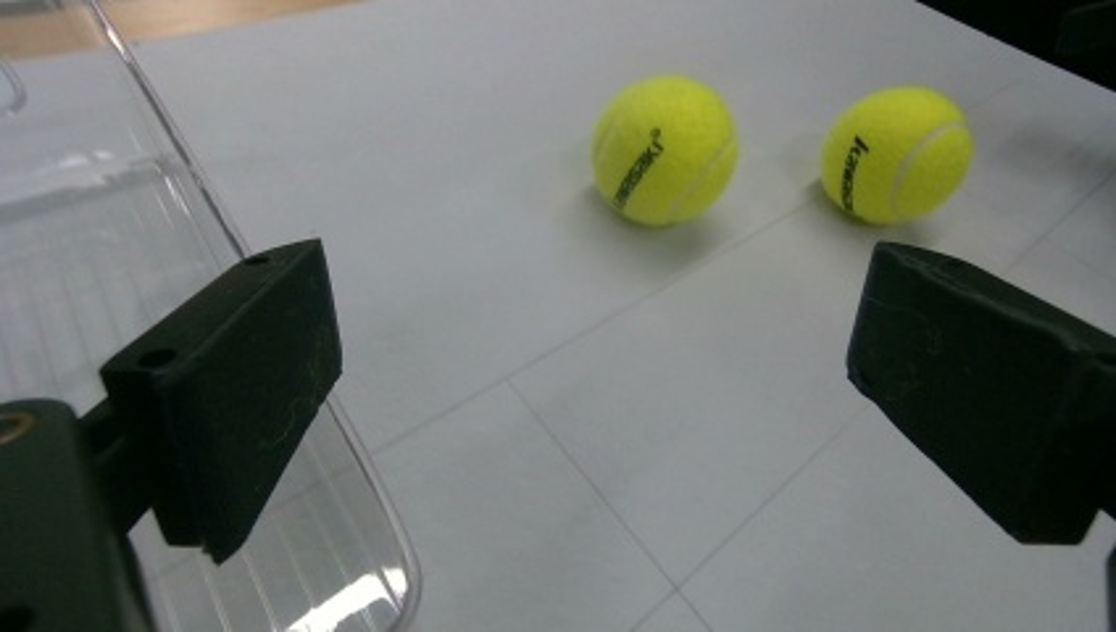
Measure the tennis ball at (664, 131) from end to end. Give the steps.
Physical size ≈ 6.2 cm
Endpoints: (664, 77), (664, 225)
Size in pixels = 225 − 77 = 148 px
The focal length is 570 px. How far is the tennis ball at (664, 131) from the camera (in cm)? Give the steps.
Depth = focal length × physical size / size in pixels = 570 × 6.2 / 148 = 23.9 cm
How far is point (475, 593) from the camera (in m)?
0.17
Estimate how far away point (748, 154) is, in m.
0.33
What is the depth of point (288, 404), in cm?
7.9
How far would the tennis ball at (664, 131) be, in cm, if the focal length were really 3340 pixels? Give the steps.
Depth = focal length × physical size / size in pixels = 3340 × 6.2 / 148 = 139.9 cm
